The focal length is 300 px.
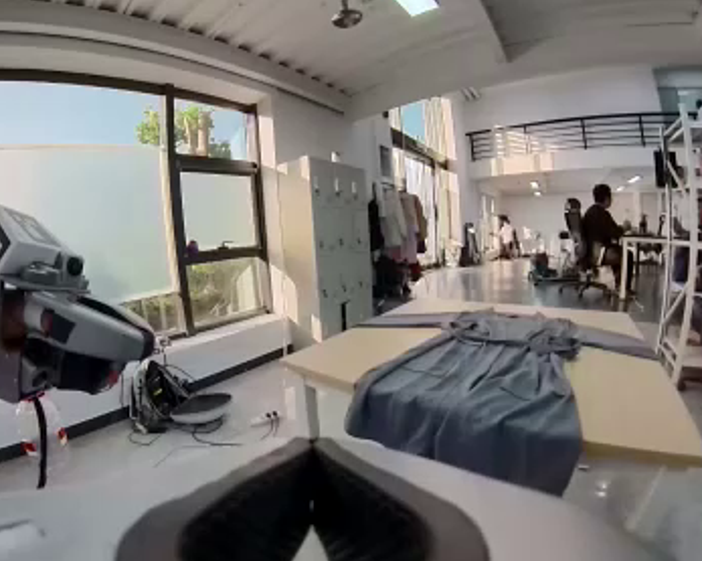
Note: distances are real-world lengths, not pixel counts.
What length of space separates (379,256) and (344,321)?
133.1 cm

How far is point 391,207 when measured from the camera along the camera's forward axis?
3.884 m

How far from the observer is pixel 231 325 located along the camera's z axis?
270.7 cm

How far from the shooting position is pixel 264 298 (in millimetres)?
3108

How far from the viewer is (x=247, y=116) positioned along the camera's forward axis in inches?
110.81

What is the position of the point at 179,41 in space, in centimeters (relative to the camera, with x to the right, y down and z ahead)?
(-126.1, -185.9, 177.5)

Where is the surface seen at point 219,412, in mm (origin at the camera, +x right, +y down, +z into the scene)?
(-842, 860, 1768)

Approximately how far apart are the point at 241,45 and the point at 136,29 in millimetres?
936

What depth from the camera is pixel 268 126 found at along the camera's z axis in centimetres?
276.2

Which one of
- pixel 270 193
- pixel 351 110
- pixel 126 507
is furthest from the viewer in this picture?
pixel 351 110

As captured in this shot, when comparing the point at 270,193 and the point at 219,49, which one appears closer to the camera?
the point at 219,49

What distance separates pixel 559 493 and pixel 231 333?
246.5cm

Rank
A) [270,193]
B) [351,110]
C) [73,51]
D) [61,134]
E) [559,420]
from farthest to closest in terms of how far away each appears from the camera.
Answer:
1. [351,110]
2. [270,193]
3. [61,134]
4. [73,51]
5. [559,420]

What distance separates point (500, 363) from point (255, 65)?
2.995m

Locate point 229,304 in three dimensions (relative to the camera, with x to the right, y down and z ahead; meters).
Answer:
(-1.184, 0.237, 2.825)

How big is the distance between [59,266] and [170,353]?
218.5 cm

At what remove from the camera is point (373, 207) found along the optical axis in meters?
3.859

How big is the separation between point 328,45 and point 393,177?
243.2cm

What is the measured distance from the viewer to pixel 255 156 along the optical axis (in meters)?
2.883

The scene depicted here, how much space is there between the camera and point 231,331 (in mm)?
2516

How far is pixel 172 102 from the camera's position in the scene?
7.005ft

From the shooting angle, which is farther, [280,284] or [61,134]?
[280,284]

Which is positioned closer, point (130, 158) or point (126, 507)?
point (126, 507)
